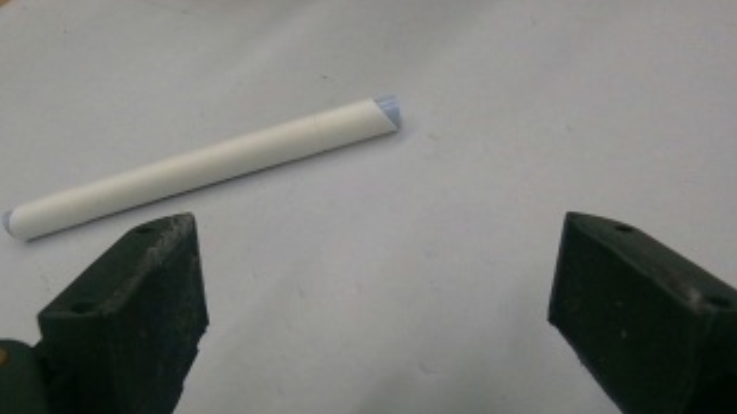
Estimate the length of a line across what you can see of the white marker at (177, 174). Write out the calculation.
Physical size ≈ 14.3 cm
Edges: (7, 225), (399, 110)
Size in the image = √((399 − 7)² + (225 − 110)²) = 409 px
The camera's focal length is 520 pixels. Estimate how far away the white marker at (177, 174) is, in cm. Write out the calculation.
Depth = focal length × physical size ÷ size in the image = 520 × 14.3 ÷ 409 = 18.2 cm
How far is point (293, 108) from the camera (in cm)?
19.9
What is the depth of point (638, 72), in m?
0.168
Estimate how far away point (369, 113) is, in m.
0.171
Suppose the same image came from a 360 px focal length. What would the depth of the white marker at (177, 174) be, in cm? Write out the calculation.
Depth = focal length × physical size ÷ size in the image = 360 × 14.3 ÷ 409 = 12.6 cm
